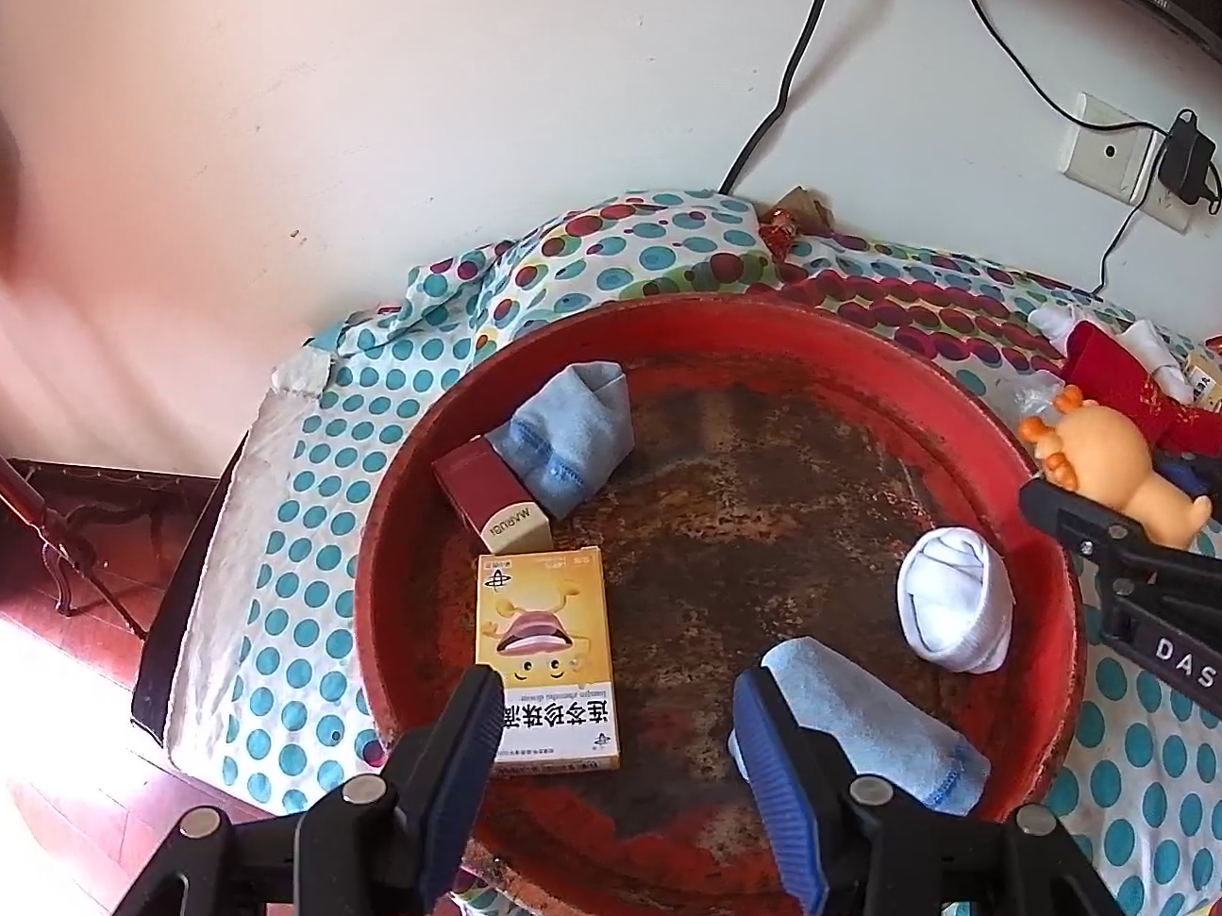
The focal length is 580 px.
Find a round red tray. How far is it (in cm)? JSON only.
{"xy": [801, 447], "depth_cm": 29.6}
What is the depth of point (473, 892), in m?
0.259
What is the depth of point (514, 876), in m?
0.155
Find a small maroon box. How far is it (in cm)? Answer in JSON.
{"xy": [508, 520], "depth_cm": 24.1}
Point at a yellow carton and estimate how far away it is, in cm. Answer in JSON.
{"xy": [544, 635], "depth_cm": 21.1}
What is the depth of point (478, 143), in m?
0.412
